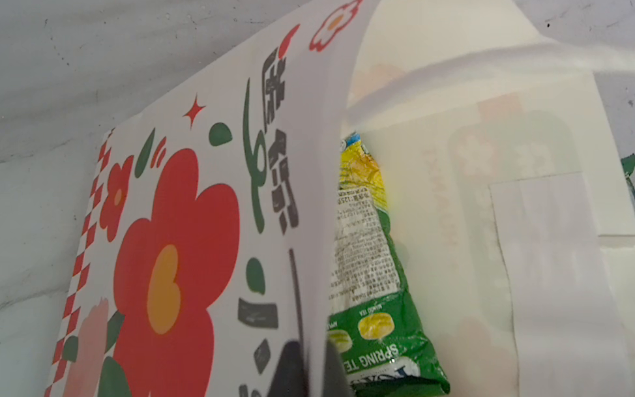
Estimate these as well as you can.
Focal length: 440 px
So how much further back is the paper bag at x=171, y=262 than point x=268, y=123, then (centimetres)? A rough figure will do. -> Just about 4 cm.
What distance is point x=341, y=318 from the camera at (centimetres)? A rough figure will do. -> It's roughly 25 cm from the lens.
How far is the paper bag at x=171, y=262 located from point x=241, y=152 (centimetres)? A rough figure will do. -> 5 cm
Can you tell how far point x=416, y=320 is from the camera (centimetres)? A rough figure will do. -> Close to 25 cm.
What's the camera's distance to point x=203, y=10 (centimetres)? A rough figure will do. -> Roughly 39 cm from the viewpoint.
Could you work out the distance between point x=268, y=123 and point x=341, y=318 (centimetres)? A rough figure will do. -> ~15 cm
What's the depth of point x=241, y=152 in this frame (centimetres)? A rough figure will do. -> 13 cm or so.
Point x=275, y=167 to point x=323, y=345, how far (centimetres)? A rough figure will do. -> ~4 cm
